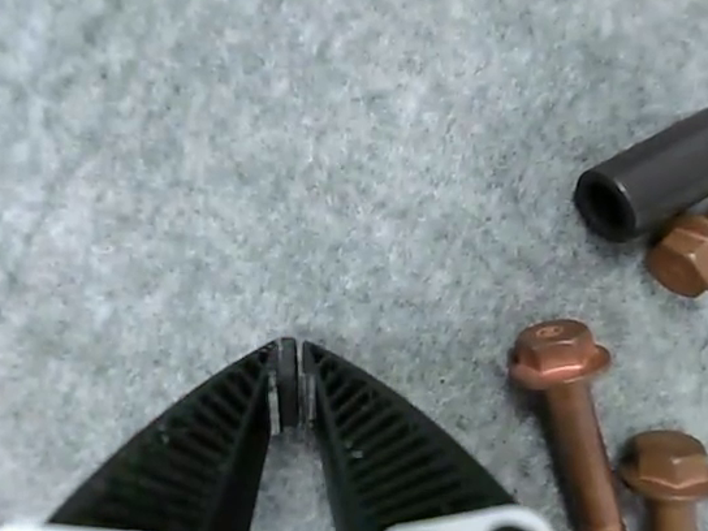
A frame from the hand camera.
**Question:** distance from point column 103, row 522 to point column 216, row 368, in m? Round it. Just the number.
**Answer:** 0.04

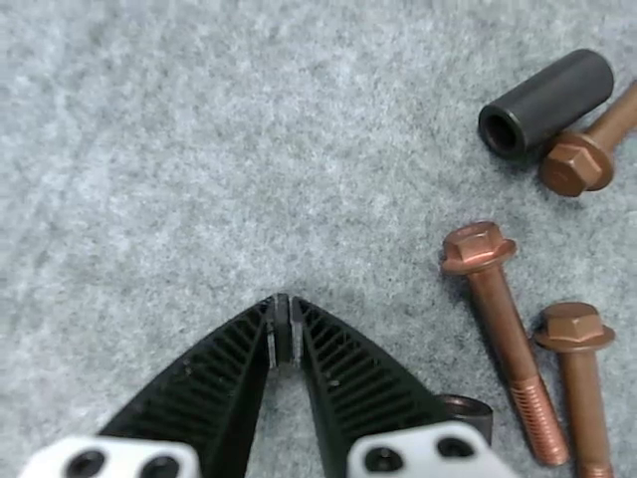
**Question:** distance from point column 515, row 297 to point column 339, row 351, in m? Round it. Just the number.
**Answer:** 0.06

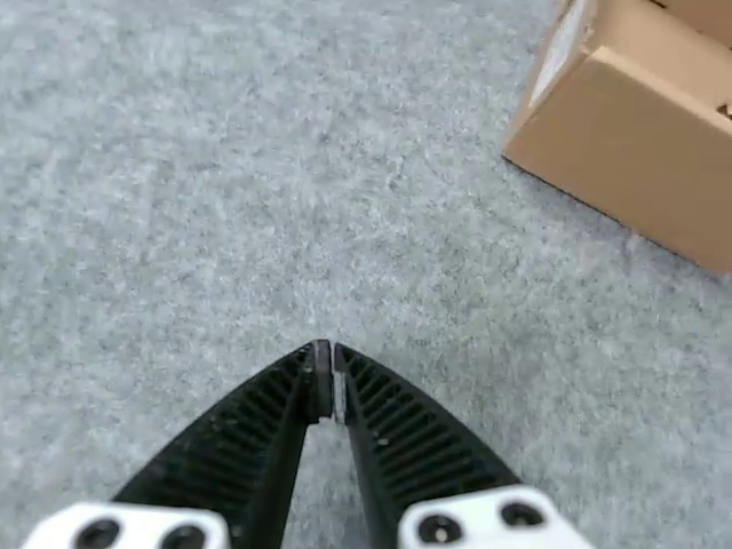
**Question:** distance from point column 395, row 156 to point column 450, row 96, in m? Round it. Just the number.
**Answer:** 0.04

